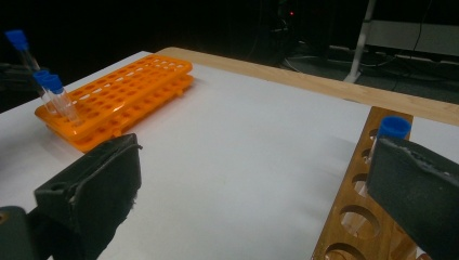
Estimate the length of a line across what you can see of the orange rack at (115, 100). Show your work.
Physical size ≈ 24.2 cm
Edges: (55, 133), (191, 66)
Size in pixels = √((191 - 55)² + (133 - 66)²) = 152 px
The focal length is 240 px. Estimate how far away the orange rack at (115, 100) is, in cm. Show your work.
Depth = focal length × physical size / size in pixels = 240 × 24.2 / 152 = 38.2 cm
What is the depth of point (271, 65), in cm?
177.5
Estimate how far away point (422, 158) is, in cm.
6.7
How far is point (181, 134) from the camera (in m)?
0.359
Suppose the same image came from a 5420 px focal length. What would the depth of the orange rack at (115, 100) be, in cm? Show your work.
Depth = focal length × physical size / size in pixels = 5420 × 24.2 / 152 = 862.9 cm
